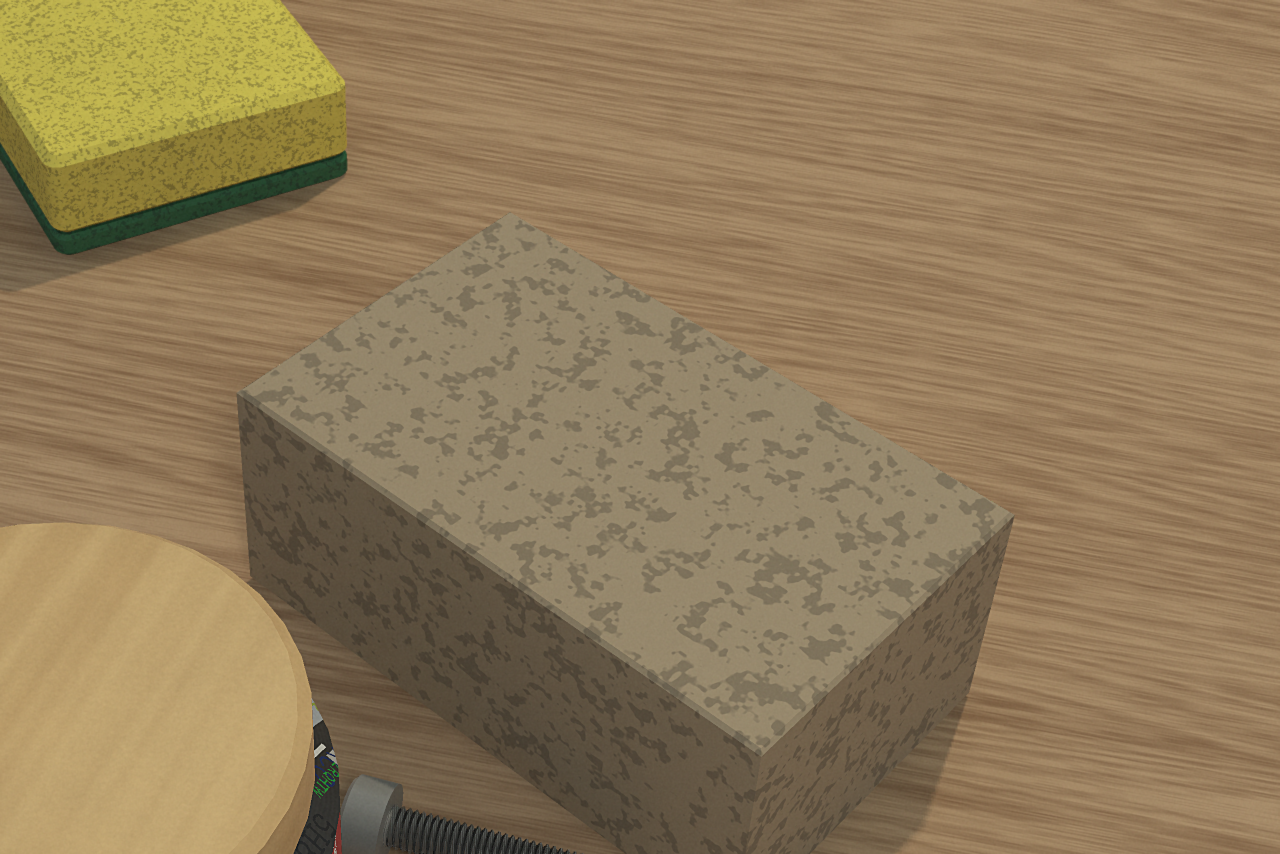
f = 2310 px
Checking: how far is the box at x=617, y=549 from my camera right now? I need it in cm. No need to be exact. Digits only.
=> 40
Range to the surface at x=345, y=821? I need it in cm. No need to be exact. Digits only.
=> 41
From the camera, how far is the surface at x=877, y=334? I need it in cm. No need to be exact. Digits only.
=> 53
What's the distance to the surface at x=950, y=768 from the camera position? I need it in cm. No need to be exact. Digits only.
=> 44
Going by depth from the camera, is the surface at x=679, y=441 the nearer one relative to the surface at x=131, y=655?
=> no
How much is the distance from the surface at x=950, y=768 to the box at x=617, y=549? I need it in cm. No need to be exact. Digits only.
=> 8
So how far away from us is the surface at x=448, y=633 in this picture? I need it in cm. No need to be exact. Digits only.
=> 42
